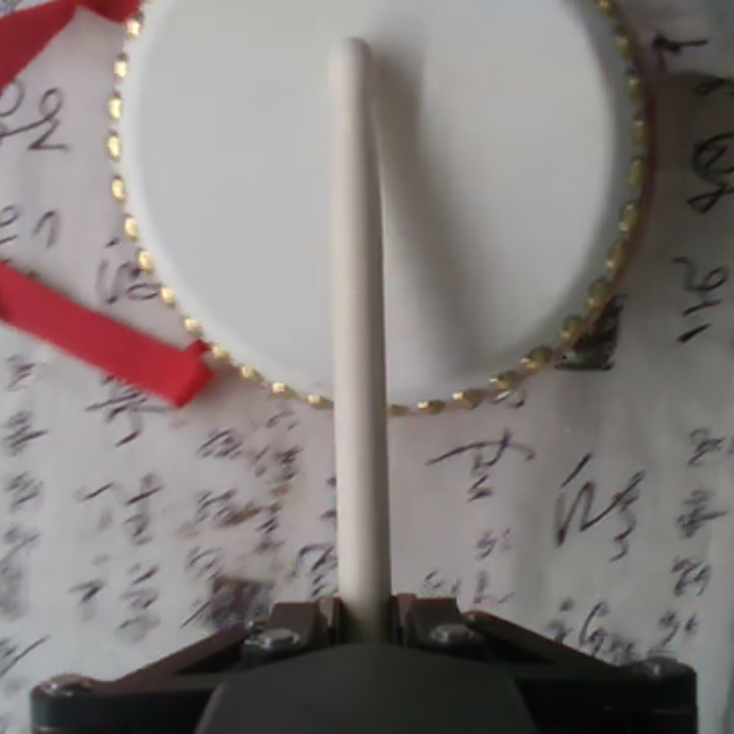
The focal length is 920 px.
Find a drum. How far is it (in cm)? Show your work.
Pixel: (508, 94)
Edges: (123, 206), (645, 206)
Size in pixels = 645 - 123 = 522 px
Real size ≈ 15.9 cm
Distance = focal length * real size / size in pixels = 920 * 15.9 / 522 = 28.0 cm
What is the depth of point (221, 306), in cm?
28.8
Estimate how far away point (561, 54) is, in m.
0.258
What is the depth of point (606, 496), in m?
0.398
